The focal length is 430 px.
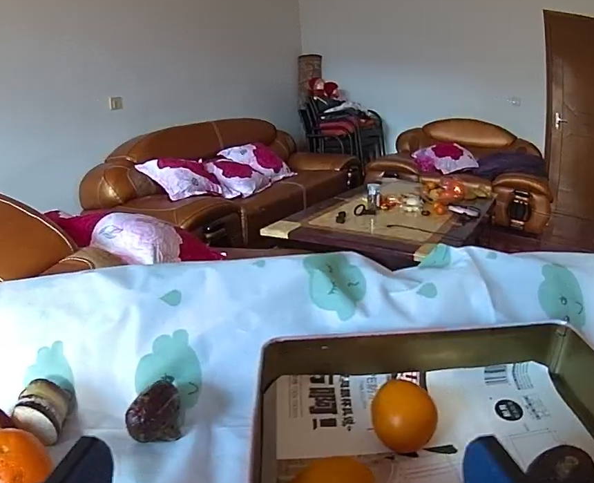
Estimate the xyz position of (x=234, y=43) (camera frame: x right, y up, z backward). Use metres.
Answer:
(-0.554, 1.859, -3.605)

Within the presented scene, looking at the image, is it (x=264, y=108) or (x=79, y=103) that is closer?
(x=79, y=103)

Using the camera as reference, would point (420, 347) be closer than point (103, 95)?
Yes

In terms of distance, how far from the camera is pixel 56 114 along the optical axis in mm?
2240

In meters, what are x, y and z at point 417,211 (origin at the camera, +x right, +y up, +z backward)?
(0.559, 0.153, -1.924)

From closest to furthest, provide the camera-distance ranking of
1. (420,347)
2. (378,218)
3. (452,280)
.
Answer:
(420,347) → (452,280) → (378,218)

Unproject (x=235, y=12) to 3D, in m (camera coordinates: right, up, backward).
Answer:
(-0.548, 2.186, -3.536)

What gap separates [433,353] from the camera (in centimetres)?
24.3

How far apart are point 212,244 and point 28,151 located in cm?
128.2

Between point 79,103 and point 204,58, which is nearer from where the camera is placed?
point 79,103

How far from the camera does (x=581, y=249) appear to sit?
285.5 centimetres

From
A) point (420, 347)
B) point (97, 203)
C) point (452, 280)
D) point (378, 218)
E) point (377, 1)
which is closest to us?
point (420, 347)

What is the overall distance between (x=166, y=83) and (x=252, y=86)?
1078 millimetres

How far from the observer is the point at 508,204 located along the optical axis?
118.58 inches

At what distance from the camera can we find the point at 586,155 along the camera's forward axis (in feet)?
11.494

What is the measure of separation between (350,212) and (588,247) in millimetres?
2333

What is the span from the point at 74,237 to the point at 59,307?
1.166m

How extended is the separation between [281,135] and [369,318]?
3836 millimetres

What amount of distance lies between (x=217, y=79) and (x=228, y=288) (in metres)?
3.562

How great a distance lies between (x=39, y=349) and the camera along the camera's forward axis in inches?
10.04

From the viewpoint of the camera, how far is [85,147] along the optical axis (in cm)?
246.0

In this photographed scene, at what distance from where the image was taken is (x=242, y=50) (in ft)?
12.138

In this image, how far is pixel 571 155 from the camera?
357.5 cm
